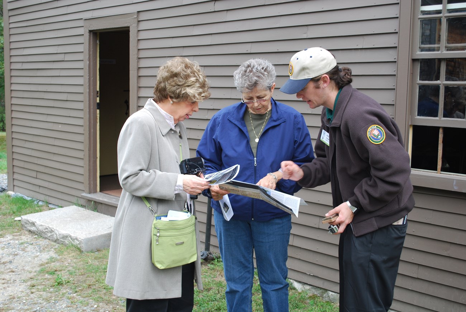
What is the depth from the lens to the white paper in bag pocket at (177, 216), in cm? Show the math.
Opposite edges: (160, 216), (189, 216)
Real span across the view ≈ 16.0 cm
Apparent span = 189 - 160 = 29 px
Focal length ≈ 430 px
Depth = focal length × real span / apparent span = 430 × 16.0 / 29 = 237.2 cm
